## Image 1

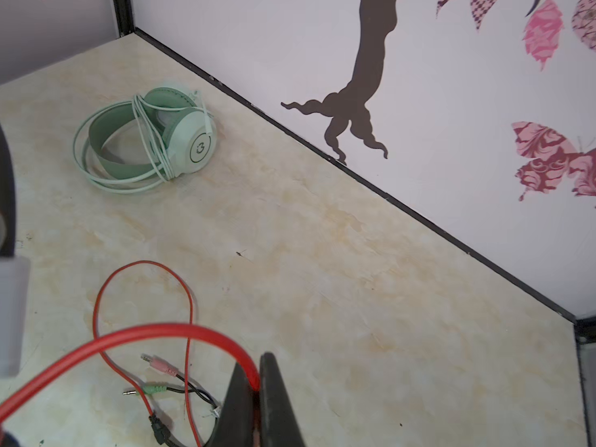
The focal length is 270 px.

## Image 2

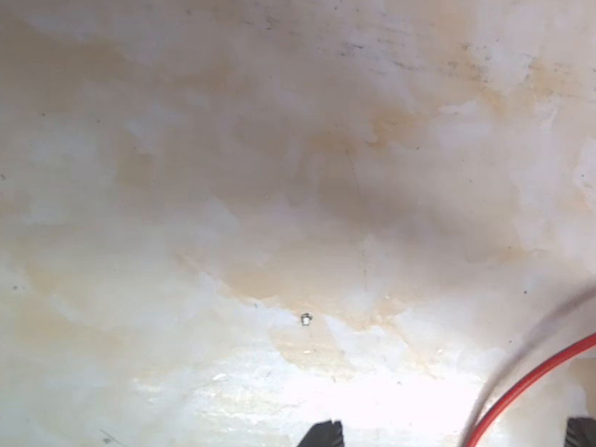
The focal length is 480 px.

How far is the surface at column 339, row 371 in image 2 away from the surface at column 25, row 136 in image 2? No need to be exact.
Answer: 11 cm
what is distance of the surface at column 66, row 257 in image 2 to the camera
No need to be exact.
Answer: 17 cm
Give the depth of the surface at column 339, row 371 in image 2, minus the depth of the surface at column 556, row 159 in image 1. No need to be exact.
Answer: -33 cm
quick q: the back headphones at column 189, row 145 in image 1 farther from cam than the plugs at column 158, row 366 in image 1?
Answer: yep
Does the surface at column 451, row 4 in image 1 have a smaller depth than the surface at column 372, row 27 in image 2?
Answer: nope
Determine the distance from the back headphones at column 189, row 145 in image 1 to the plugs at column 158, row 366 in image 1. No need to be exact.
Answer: 29 cm
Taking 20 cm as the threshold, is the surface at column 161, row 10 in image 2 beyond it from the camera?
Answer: nope
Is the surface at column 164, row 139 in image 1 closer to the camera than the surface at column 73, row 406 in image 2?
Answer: nope
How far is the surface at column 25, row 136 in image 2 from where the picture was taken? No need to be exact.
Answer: 16 cm
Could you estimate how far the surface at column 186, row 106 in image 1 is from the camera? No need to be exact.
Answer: 42 cm
